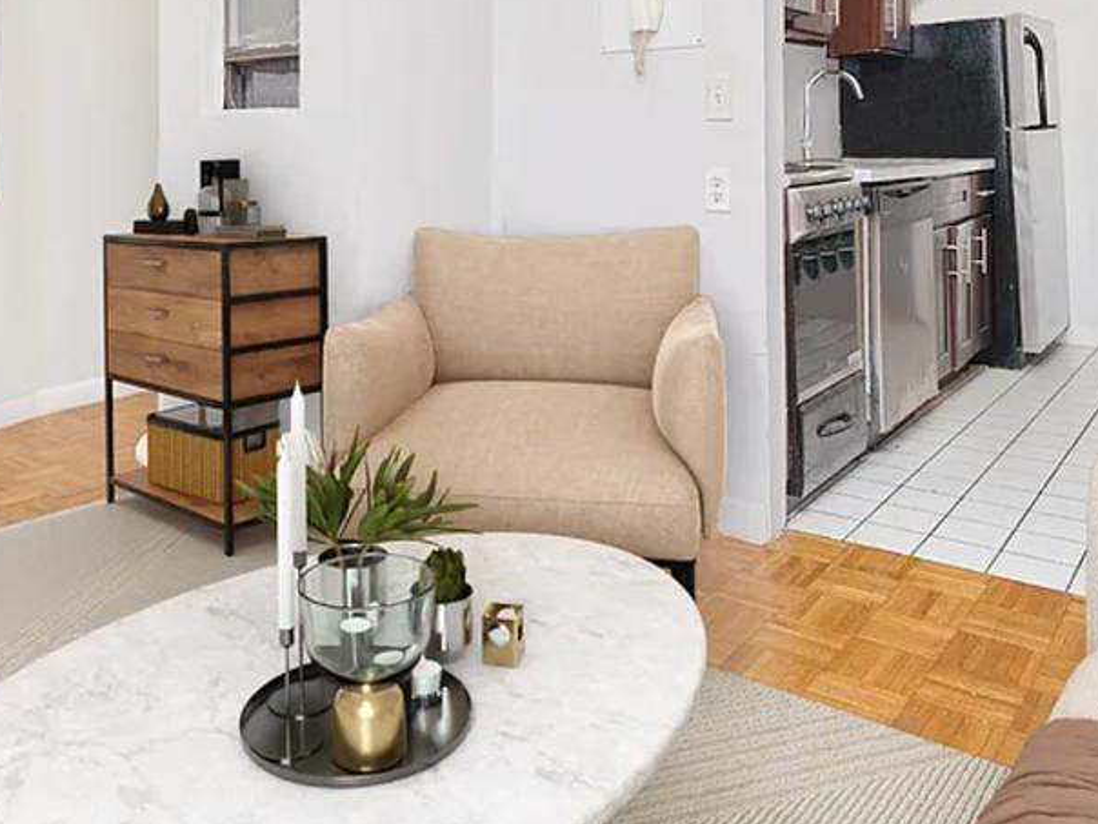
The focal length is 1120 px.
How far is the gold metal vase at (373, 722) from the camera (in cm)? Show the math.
Edge pixels: (370, 682), (370, 774)
Actual span: about 9.4 cm
Span in the image = 774 - 682 = 92 px
Distance from the camera = focal length * actual span / span in the image = 1120 * 9.4 / 92 = 114.4 cm
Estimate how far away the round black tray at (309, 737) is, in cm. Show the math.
Edge pixels: (239, 730), (471, 724)
Actual span: about 25.1 cm
Span in the image = sqrt((471 - 239)^2 + (730 - 724)^2) = 232 px
Distance from the camera = focal length * actual span / span in the image = 1120 * 25.1 / 232 = 121.2 cm
